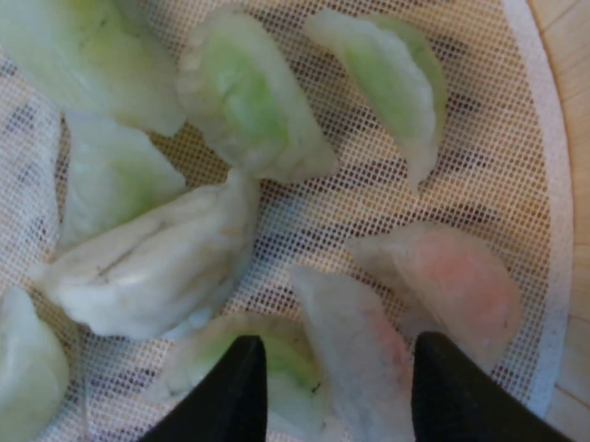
the point at (474, 205) ↔ the pale-pink crescent dumpling @ (365, 350) distance (meters) = 0.05
range to the pale-pink crescent dumpling @ (365, 350) (meters) = 0.12
est. distance the point at (451, 121) to the point at (201, 64) (meters) = 0.06
camera range to the point at (474, 205) (meters) = 0.14
lens-to-point at (141, 234) distance (meters) = 0.12
lens-to-point at (193, 119) distance (meters) = 0.13
measured distance the point at (193, 119) to the point at (506, 225) (meters) = 0.08
